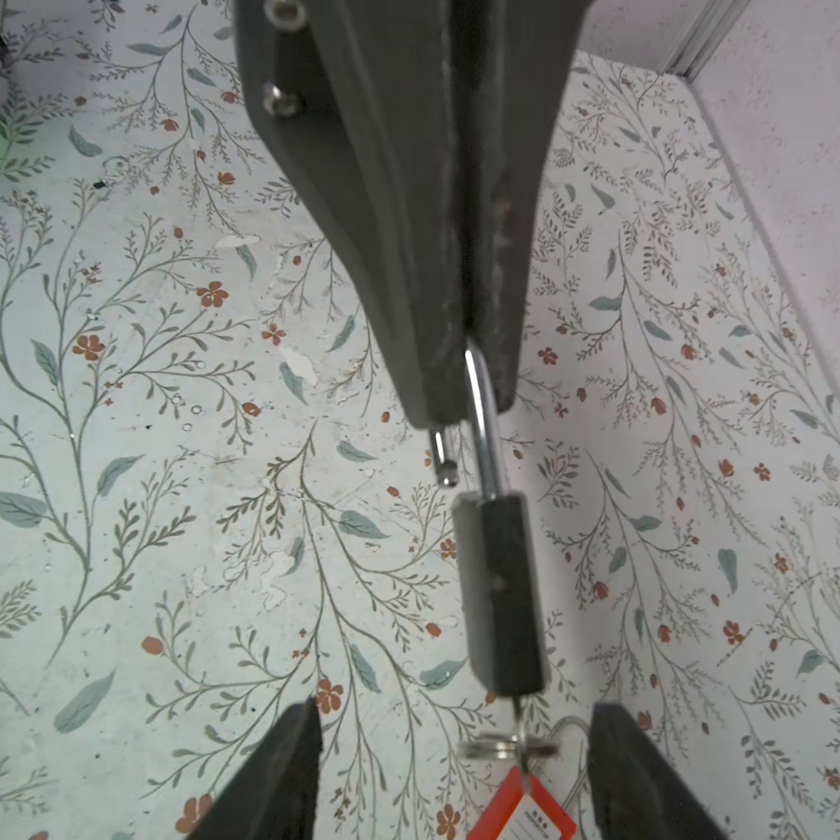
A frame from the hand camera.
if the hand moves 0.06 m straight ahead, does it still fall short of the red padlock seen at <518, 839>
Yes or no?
Yes.
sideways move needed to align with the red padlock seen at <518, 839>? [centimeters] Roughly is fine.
3 to the right
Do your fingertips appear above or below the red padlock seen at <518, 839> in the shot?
Above.
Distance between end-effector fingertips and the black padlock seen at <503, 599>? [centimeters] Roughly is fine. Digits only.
3
